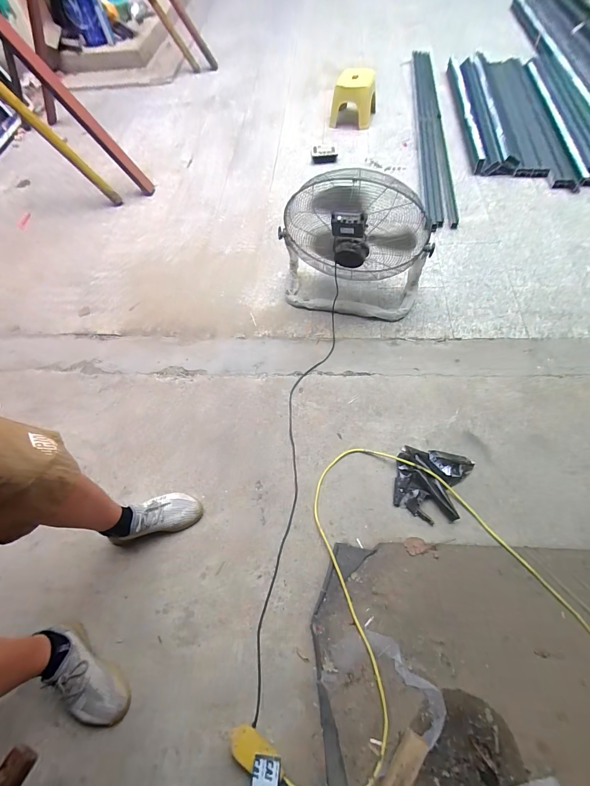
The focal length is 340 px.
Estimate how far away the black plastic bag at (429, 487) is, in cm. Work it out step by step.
Edge pixels: (398, 453), (473, 469)
Actual size ≈ 23.9 cm
Apparent size = √((473 − 398)² + (469 − 453)²) = 77 px
Depth = focal length × actual size ÷ apparent size = 340 × 23.9 ÷ 77 = 105.5 cm
